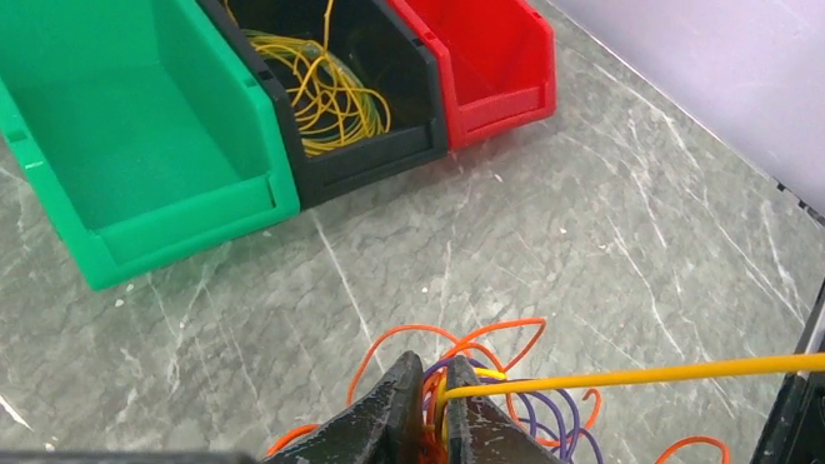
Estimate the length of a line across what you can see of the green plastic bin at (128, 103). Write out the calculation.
Physical span ≈ 12.5 cm
Edge pixels: (18, 159), (226, 42)
Apparent span = √((226 − 18)² + (159 − 42)²) = 239 px
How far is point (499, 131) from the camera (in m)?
0.42
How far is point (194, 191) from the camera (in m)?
0.34
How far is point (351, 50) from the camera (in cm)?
41.1
